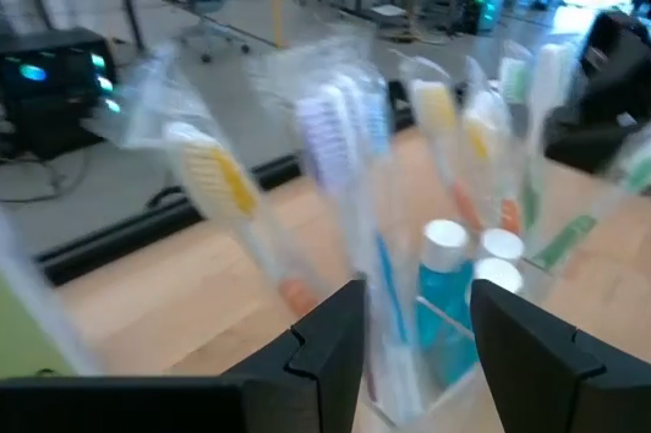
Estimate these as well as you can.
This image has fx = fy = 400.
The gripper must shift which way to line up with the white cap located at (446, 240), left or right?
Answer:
right
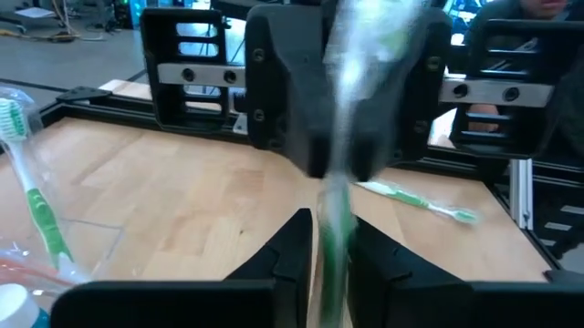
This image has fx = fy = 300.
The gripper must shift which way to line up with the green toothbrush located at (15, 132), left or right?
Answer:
left
